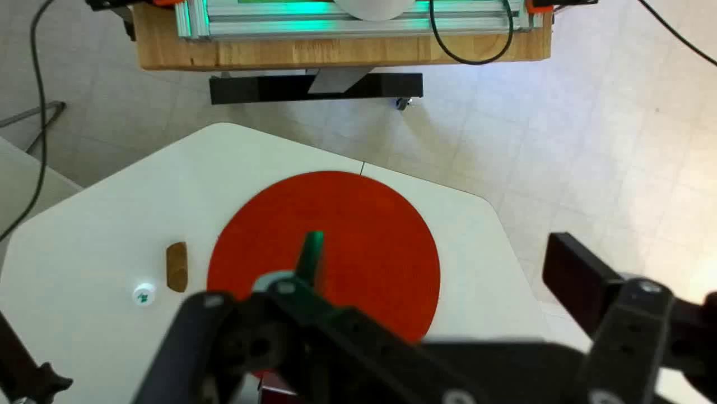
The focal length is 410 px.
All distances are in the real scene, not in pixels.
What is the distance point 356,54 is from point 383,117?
32.85 inches

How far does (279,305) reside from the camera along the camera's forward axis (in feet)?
0.358

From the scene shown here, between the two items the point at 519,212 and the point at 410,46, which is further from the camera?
the point at 519,212

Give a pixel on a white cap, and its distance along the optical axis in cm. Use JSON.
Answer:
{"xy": [144, 293], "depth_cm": 60.8}

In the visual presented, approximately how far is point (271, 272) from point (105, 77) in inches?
40.44

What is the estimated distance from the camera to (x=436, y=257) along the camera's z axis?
0.689m

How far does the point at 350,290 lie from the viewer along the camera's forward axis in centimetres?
66.4

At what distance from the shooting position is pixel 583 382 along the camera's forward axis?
0.242 ft

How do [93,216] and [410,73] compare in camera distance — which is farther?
[410,73]

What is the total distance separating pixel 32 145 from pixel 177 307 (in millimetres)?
1001

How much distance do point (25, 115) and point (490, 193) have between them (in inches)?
60.40

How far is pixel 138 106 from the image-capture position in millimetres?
1288

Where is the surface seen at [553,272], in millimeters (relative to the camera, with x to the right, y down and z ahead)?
(73, 26, 155)

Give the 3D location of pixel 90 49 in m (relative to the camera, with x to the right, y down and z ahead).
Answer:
(-0.817, -0.465, 1.247)

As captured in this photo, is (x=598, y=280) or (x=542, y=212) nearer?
(x=598, y=280)

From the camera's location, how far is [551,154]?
62.05 inches

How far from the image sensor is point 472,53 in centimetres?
60.6

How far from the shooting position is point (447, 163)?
4.917 ft
